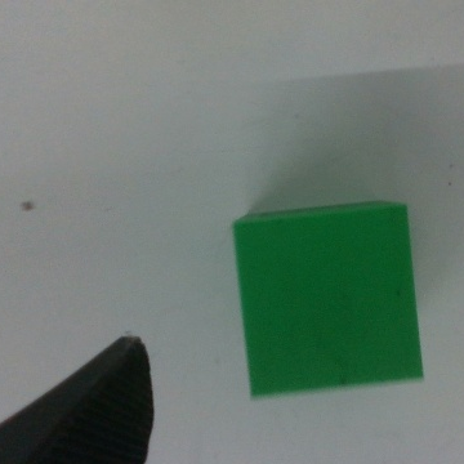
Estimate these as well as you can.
depth from camera for the small matte green cube
Use m.
Maybe 0.163m.
In the wrist-mounted camera's picture, how far above or below the tool's aim does the small matte green cube appear, in m?
Go 0.007m up.
